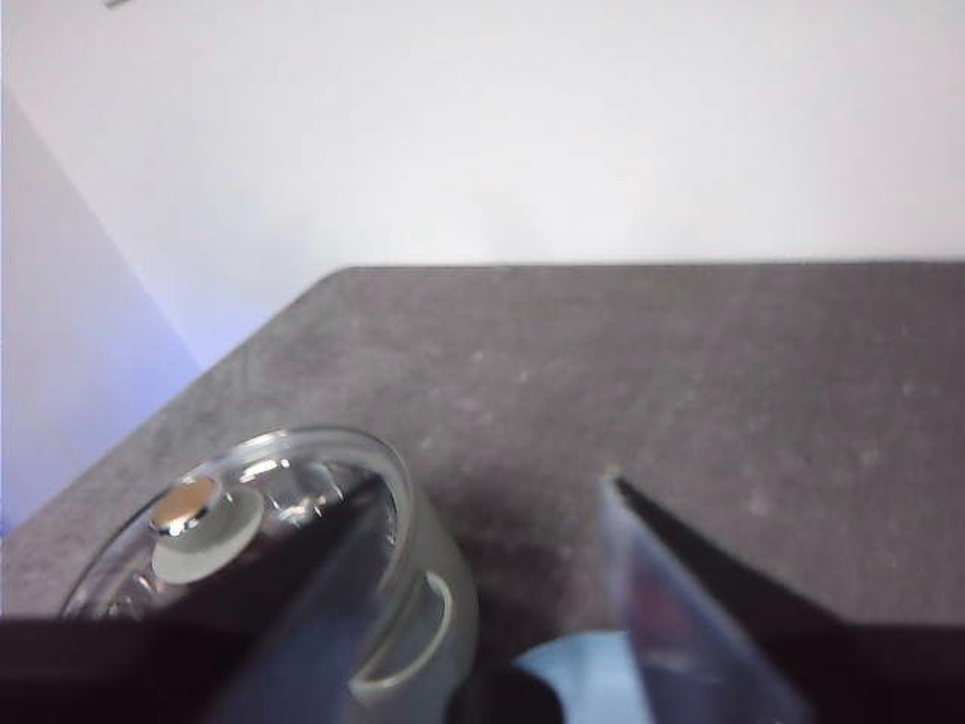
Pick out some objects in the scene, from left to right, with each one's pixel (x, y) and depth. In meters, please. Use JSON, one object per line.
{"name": "silver pot with lid", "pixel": [232, 509], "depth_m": 0.402}
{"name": "light blue plate", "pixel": [593, 674], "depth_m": 0.420}

